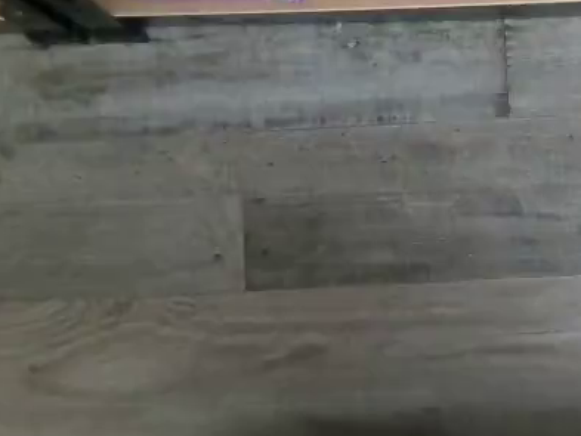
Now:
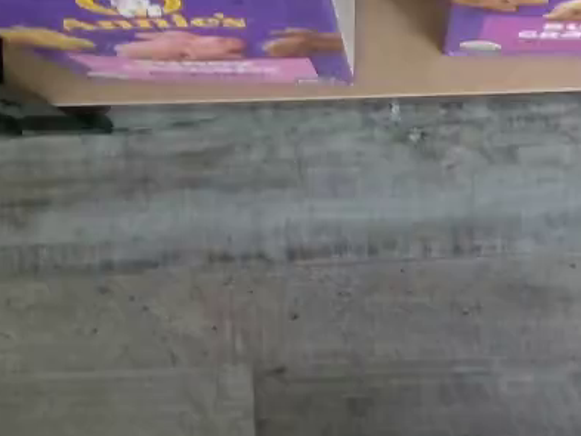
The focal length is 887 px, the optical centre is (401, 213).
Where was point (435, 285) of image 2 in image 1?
[364, 144]
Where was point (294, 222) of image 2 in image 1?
[270, 101]
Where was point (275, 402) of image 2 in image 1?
[257, 221]
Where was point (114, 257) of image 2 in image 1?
[150, 125]
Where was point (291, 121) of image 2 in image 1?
[268, 34]
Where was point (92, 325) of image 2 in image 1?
[135, 170]
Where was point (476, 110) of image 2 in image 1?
[393, 26]
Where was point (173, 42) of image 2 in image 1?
out of view
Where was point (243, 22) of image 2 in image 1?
out of view
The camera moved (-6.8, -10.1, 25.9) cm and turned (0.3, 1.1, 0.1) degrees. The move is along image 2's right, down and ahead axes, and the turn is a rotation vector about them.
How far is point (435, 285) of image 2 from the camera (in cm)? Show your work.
In image 1: (364, 144)
Lens distortion: small
With the camera's turn undone = (364, 144) rotated by (-0.3, -1.1, -0.1) degrees = (347, 149)
Disparity in y = 149 − 285 = -136 px
Pixels from centre = 149 − 213 = -64 px
Depth = (focal length × move down − pixels from centre × move ahead) / disparity = (887 × (-10.1) − (-64) × 25.9) / (-136) = (-8958.7 − (-1657.6)) / (-136) = -7301.1 / (-136) = 53.7 cm
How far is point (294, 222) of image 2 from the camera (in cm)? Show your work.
In image 1: (270, 101)
Lens distortion: small
With the camera's turn undone = (270, 101) rotated by (-0.3, -1.1, -0.1) degrees = (252, 106)
Disparity in y = 106 − 222 = -116 px
Pixels from centre = 106 − 213 = -107 px
Depth = (focal length × move down − pixels from centre × move ahead) / disparity = (887 × (-10.1) − (-107) × 25.9) / (-116) = (-8958.7 − (-2771.3)) / (-116) = -6187.4 / (-116) = 53.3 cm
